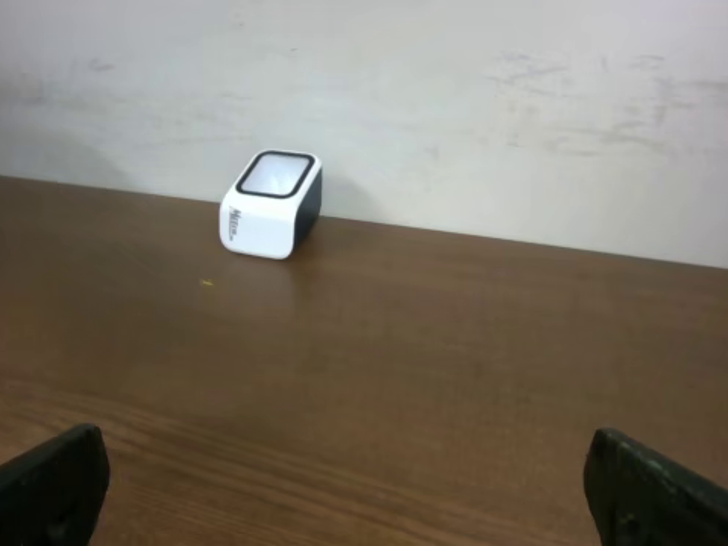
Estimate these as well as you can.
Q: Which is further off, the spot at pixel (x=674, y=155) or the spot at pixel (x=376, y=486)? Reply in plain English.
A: The spot at pixel (x=674, y=155) is further away.
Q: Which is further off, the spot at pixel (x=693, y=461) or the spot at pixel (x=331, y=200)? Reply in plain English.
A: The spot at pixel (x=331, y=200) is further away.
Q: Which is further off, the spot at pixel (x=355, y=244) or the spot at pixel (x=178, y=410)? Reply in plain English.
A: The spot at pixel (x=355, y=244) is further away.
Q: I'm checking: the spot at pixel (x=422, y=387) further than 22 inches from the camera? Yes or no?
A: No.
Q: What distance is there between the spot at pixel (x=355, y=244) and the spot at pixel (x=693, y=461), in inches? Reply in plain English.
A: I'd say 14.8 inches.
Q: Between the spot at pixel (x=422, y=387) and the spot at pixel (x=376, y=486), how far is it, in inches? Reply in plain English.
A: 3.8 inches or so.
